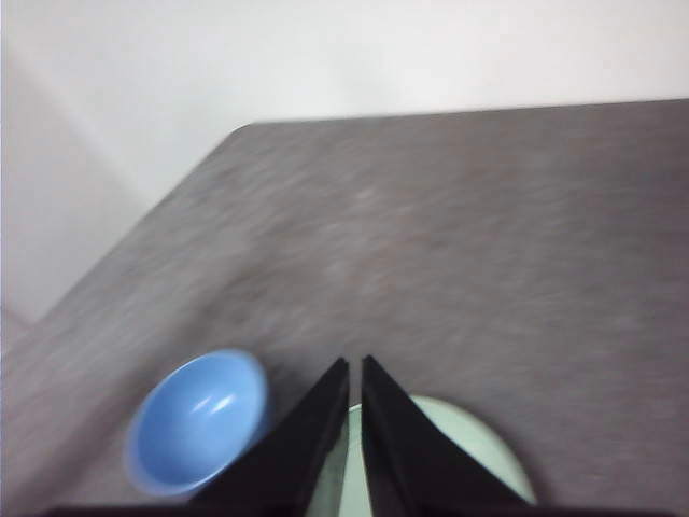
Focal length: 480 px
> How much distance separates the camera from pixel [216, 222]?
Approximately 77.6 cm.
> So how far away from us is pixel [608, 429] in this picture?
Approximately 35.8 cm.
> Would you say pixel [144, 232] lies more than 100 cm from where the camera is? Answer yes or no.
No.
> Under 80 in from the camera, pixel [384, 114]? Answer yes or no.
Yes.
